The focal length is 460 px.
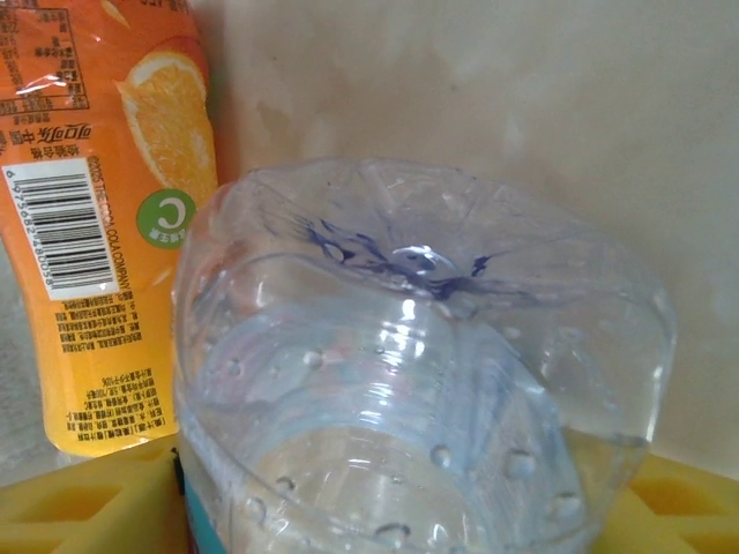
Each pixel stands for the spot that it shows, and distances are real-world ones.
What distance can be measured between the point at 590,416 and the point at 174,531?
80mm

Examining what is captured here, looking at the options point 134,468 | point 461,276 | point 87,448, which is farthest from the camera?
point 87,448

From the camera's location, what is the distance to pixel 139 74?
0.11 meters

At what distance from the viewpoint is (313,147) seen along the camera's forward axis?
0.414ft

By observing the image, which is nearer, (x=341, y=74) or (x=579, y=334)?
(x=579, y=334)

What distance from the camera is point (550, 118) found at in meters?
0.09

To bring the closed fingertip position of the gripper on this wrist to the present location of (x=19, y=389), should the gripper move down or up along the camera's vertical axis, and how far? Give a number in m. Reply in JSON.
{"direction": "down", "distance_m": 0.054}

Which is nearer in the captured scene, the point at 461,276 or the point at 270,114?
the point at 461,276

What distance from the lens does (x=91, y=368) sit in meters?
0.12

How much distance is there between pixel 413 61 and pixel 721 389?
9.1 centimetres

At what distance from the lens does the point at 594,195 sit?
0.09 metres

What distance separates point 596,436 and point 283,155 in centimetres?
10.7

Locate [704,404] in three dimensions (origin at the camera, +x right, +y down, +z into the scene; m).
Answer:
(0.064, 0.023, 0.086)

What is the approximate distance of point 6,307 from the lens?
0.33 meters

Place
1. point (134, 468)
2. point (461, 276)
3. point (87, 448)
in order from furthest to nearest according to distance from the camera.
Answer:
1. point (87, 448)
2. point (461, 276)
3. point (134, 468)

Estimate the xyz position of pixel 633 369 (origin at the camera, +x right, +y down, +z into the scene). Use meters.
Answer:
(0.053, 0.018, 0.090)

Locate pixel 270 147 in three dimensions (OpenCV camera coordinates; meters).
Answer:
(-0.030, -0.040, 0.136)

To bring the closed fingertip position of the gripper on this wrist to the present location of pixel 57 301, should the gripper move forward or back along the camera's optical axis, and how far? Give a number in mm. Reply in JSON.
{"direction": "forward", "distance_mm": 19}

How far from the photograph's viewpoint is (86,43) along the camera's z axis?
9.8cm

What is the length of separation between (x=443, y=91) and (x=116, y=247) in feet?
0.28

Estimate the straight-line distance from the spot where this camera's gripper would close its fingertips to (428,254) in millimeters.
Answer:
43

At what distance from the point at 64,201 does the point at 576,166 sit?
11.3 cm

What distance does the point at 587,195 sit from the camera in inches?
3.50

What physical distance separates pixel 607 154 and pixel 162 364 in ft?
0.38

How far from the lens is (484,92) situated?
0.313ft

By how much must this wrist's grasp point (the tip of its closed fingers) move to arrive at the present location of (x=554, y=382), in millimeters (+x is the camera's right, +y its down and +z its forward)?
(36, -15, -3)
